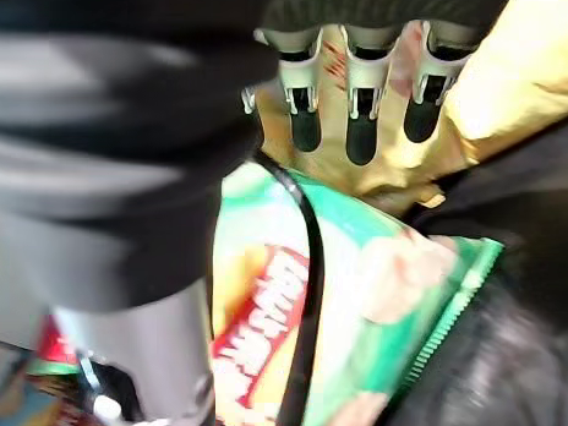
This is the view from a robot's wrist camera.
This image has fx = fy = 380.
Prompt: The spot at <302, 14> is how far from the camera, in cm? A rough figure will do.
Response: Approximately 7 centimetres.

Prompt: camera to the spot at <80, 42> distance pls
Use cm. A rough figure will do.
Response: Approximately 4 centimetres.

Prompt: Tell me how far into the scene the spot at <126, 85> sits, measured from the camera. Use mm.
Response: Approximately 46 millimetres.

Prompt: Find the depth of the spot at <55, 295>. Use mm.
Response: Approximately 65 millimetres.

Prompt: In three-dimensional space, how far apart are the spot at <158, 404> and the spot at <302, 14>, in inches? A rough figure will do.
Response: Approximately 3 inches.

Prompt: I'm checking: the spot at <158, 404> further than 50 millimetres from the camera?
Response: Yes.

